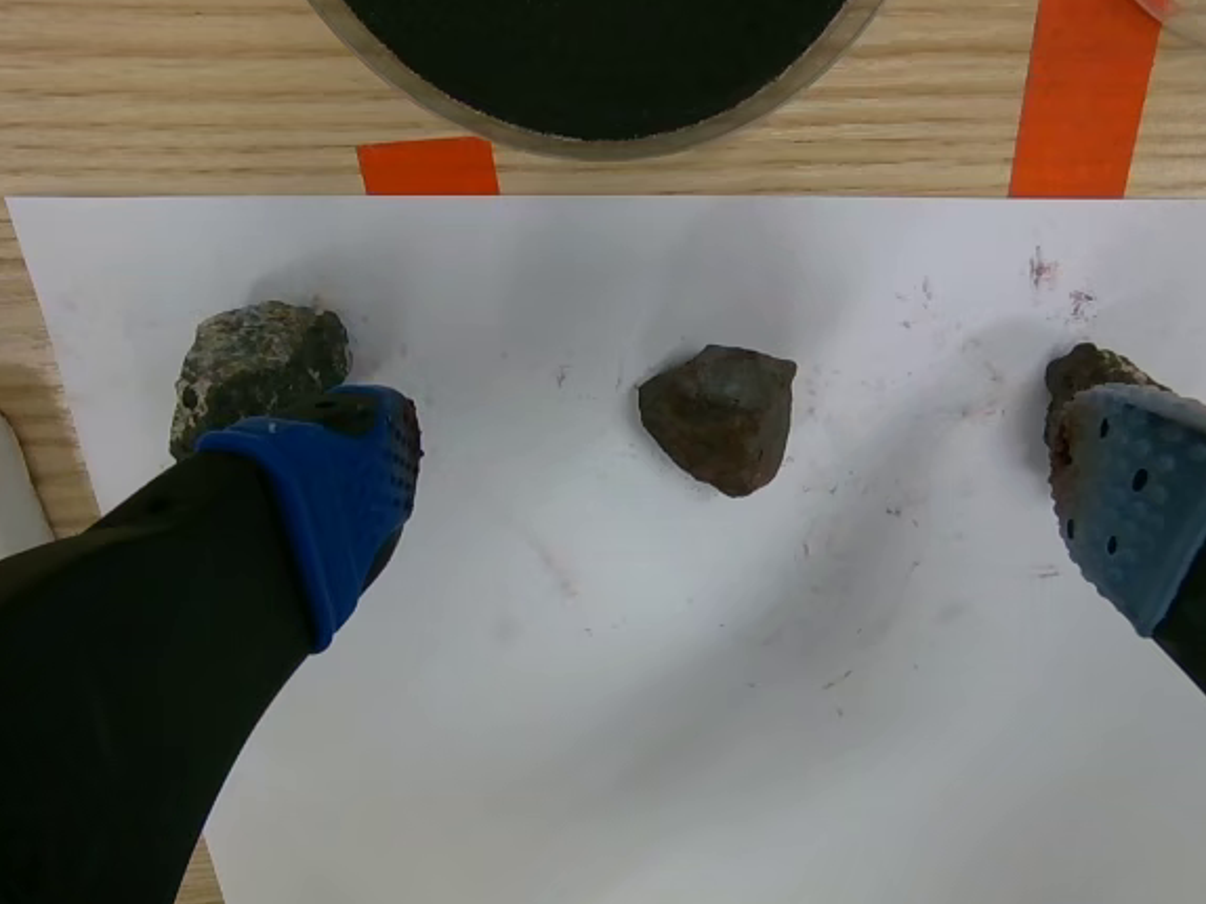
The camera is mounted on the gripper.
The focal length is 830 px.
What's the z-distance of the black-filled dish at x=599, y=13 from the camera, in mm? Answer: 116
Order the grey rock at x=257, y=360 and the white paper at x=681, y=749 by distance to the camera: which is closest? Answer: grey rock
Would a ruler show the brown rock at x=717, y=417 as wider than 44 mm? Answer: no
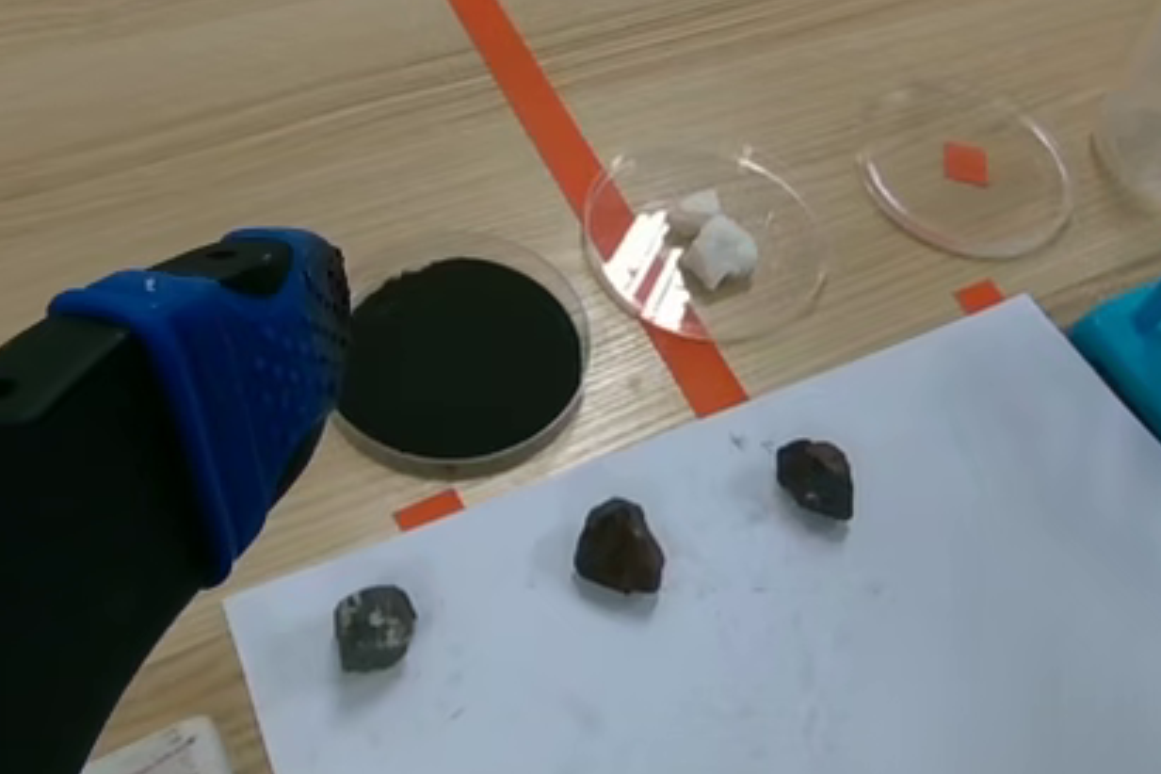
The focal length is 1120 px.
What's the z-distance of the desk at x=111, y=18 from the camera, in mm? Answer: 435
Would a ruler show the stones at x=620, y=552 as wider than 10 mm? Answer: yes
